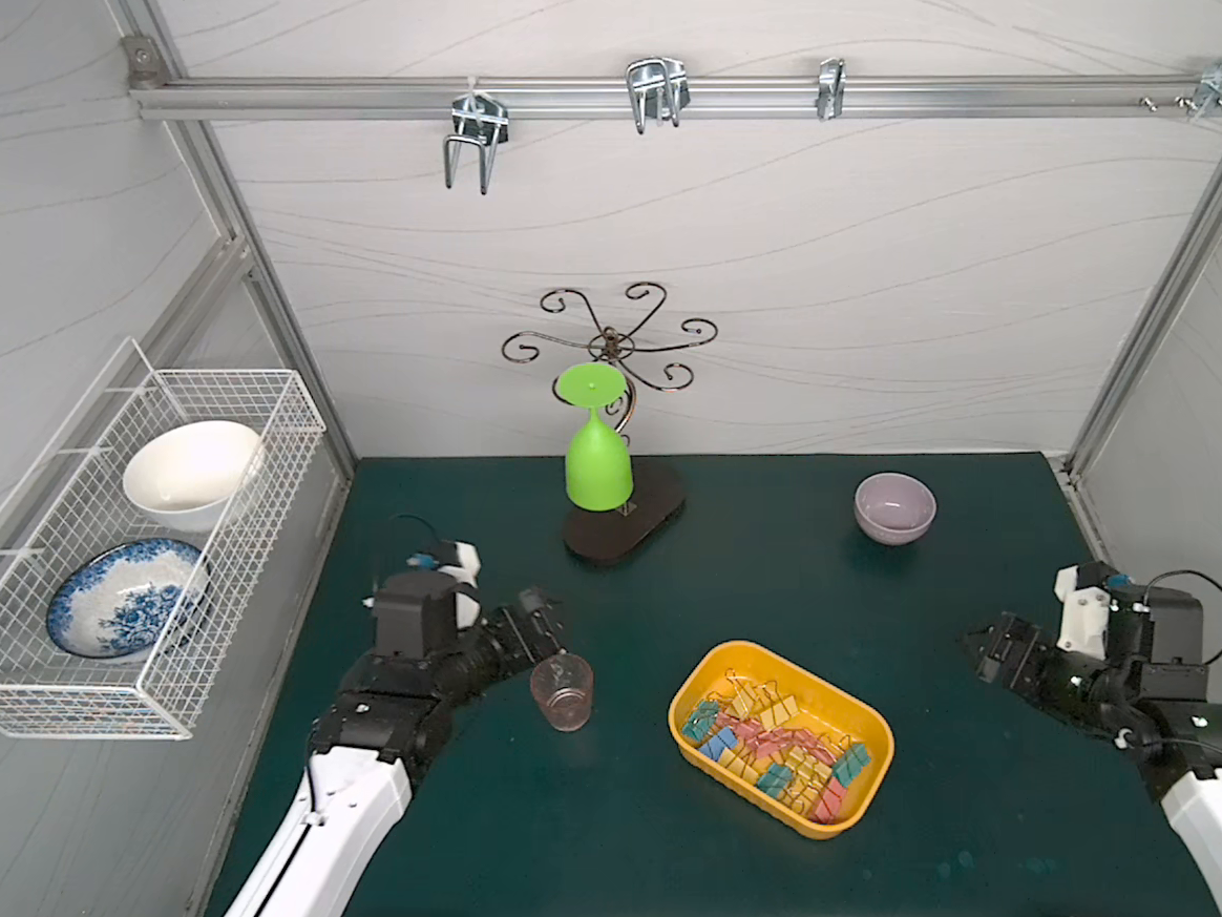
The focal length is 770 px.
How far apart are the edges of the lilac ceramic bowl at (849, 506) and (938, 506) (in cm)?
12.8
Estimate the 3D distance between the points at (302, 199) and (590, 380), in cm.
43.3
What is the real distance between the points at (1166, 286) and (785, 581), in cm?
64.3
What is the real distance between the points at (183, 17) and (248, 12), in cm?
6.8
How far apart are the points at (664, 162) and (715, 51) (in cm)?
13.6
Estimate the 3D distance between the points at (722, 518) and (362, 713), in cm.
67.8
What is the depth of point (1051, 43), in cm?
81.9
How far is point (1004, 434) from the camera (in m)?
1.25
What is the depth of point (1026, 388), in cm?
118.0
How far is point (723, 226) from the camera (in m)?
0.95
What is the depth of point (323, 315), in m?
1.05
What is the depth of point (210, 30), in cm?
80.3
